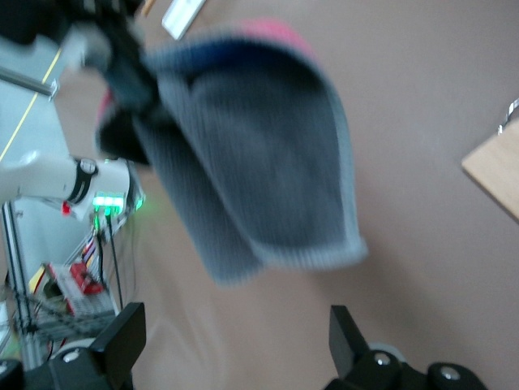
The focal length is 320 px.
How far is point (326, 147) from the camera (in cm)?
16.8
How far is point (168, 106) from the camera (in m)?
0.16
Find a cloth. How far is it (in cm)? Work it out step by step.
Location: (251, 162)
Endpoints: (220, 29), (258, 270)
Apparent size = sqrt((258 - 220)^2 + (270 - 29)^2) = 244 px
Actual size: about 13.6 cm
Distance = focal length * actual size / apparent size = 320 * 13.6 / 244 = 17.8 cm
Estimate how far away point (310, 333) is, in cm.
54.7
